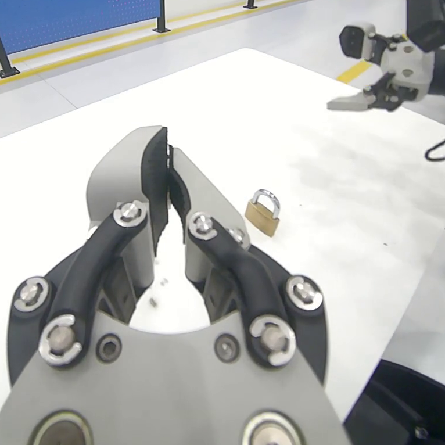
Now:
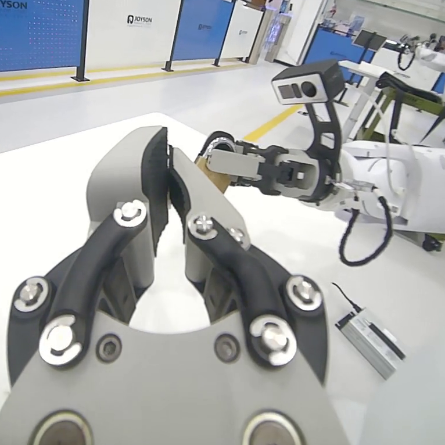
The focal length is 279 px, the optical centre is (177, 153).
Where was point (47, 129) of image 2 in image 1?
[137, 82]
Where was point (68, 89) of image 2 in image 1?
[151, 41]
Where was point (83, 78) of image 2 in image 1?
[164, 28]
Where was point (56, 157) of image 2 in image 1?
[153, 96]
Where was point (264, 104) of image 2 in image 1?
hidden
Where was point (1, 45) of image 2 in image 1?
[88, 6]
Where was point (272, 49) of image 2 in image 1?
out of view
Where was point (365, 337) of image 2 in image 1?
out of view
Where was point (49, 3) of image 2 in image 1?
out of view
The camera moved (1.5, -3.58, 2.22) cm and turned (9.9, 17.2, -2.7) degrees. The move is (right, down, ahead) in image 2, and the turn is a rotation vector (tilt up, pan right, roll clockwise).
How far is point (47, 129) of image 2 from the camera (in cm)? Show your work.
Match in image 1: (137, 82)
Lens distortion: small
With the camera's turn undone = (137, 82) rotated by (-9.9, -17.2, 2.7) degrees = (50, 124)
Parallax in y = 124 − 129 = -5 px, too small to triangulate
Estimated depth ≈ 180.3 cm
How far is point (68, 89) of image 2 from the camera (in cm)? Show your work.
Match in image 1: (151, 41)
Lens distortion: small
With the camera's turn undone = (151, 41) rotated by (-9.9, -17.2, 2.7) degrees = (70, 85)
Parallax in y = 85 − 89 = -4 px, too small to triangulate
Estimated depth ≈ 241.3 cm
